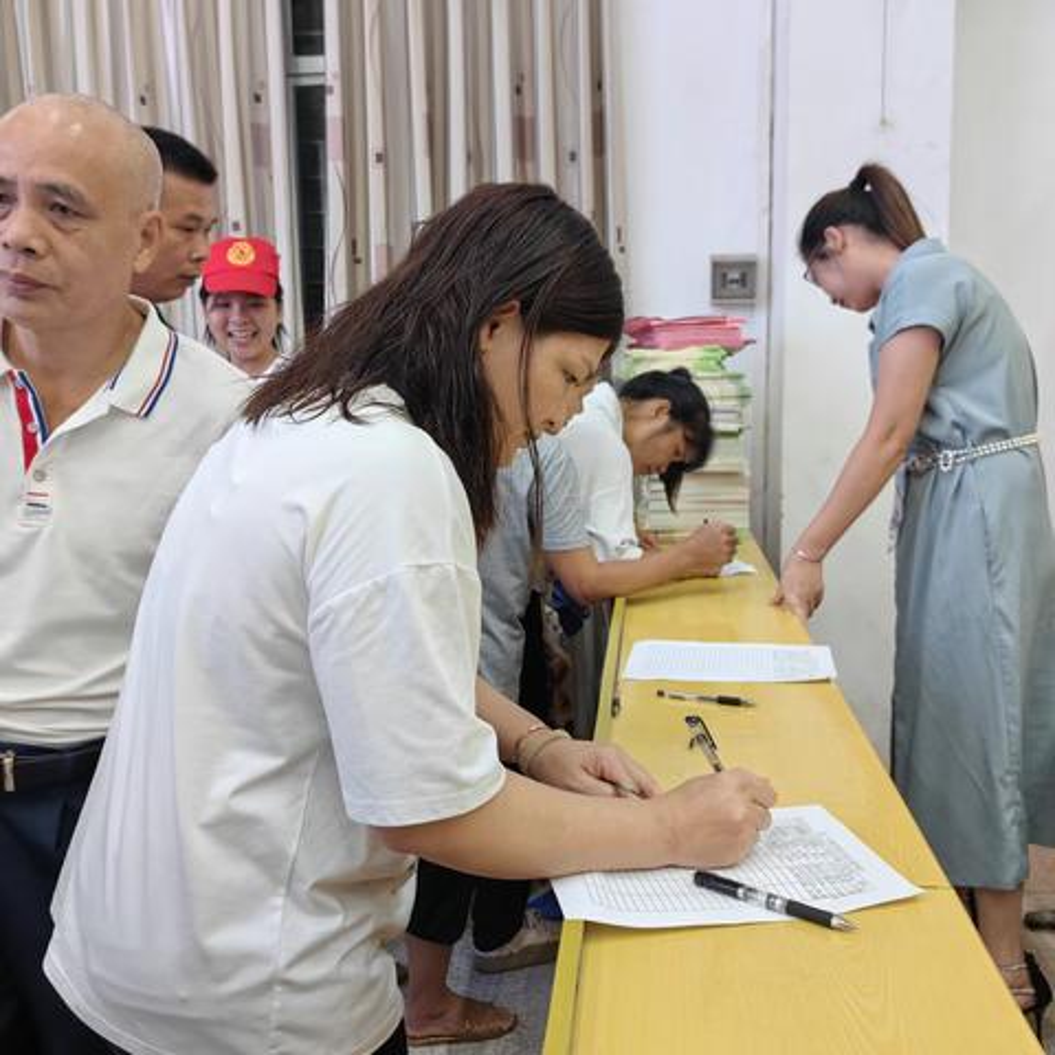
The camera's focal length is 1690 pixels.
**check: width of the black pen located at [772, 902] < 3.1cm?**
Yes.

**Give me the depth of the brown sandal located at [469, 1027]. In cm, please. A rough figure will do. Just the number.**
234

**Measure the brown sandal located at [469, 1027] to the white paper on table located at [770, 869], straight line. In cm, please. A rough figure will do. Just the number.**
97

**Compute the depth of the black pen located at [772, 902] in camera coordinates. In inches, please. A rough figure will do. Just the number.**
57

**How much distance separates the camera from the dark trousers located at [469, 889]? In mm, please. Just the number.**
2295

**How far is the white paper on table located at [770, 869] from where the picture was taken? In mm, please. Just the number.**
1501

